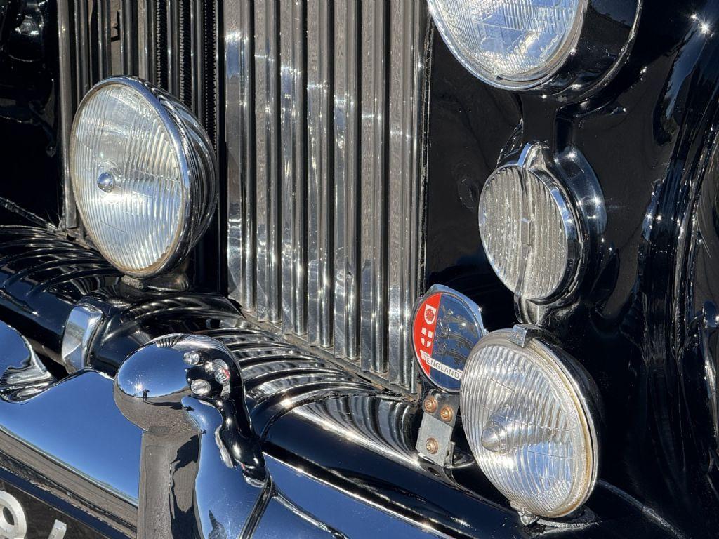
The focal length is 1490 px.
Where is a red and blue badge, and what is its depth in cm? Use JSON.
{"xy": [445, 335], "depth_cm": 130.8}
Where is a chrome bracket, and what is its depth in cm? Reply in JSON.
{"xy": [438, 427], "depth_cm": 130.2}
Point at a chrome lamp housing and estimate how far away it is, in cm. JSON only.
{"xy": [142, 175], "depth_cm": 147.4}
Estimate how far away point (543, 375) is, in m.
1.151
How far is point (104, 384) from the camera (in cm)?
142.1
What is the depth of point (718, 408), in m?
1.137
